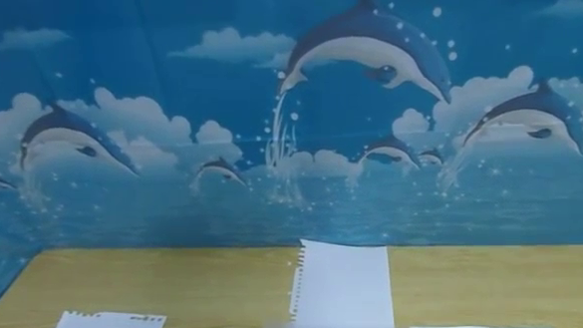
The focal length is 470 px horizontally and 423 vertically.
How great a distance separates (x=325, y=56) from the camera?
0.542 m

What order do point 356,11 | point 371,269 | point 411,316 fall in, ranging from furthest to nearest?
point 371,269, point 411,316, point 356,11

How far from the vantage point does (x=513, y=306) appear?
0.604 m

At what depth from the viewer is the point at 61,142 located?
25.84 inches

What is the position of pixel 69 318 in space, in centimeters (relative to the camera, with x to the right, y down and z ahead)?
(-29.9, 23.0, 63.1)

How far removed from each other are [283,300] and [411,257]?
0.215 m

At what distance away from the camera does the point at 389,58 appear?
538 mm

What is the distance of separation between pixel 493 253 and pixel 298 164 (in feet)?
1.128

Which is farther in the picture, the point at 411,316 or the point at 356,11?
the point at 411,316

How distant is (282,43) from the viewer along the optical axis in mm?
531

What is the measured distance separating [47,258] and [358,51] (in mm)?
594

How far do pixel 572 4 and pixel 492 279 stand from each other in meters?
0.396

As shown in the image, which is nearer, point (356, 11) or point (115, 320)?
point (356, 11)

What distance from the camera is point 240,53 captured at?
0.537 meters

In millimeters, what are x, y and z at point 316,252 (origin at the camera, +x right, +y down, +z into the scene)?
(40, 153, 728)

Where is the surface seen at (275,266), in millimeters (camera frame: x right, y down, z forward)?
(-25, 174, 711)

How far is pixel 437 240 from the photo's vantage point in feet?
2.371

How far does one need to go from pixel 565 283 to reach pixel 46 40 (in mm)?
742

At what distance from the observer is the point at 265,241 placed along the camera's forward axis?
2.458ft

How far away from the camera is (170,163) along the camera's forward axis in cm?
64.1

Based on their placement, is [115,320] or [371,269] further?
[371,269]

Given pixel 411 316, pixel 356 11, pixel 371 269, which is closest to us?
pixel 356 11

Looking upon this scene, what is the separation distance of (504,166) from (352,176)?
0.205 m
